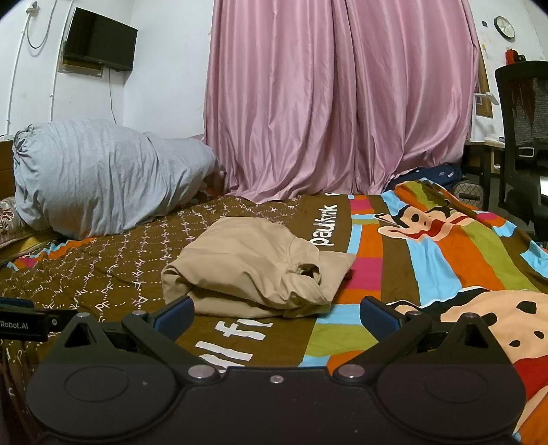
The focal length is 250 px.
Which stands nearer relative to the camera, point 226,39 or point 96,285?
point 96,285

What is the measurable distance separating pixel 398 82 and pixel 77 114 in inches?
80.71

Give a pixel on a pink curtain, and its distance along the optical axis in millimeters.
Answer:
(339, 103), 1219 millimeters

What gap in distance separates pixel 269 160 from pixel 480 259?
1066 mm

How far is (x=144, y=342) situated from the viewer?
0.066 m

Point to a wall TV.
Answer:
(99, 43)

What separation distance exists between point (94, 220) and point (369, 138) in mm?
1376

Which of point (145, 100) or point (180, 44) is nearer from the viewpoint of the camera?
point (180, 44)

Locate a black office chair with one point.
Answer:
(524, 137)

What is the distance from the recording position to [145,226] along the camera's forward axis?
864mm

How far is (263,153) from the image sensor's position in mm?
1334

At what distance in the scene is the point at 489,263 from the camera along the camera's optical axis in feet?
1.170

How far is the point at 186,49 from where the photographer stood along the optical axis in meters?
1.387

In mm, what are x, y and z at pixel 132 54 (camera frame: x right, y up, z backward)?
(-1196, 1499, -1463)

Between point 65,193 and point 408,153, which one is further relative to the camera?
point 408,153

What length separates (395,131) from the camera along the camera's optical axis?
123.7 cm

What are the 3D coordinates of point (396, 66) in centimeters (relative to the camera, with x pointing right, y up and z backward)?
(68.0, 96.3, -109.7)

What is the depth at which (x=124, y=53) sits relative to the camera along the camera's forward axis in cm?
137.6

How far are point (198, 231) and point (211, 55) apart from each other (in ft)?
4.080

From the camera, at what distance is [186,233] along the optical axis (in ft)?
2.520
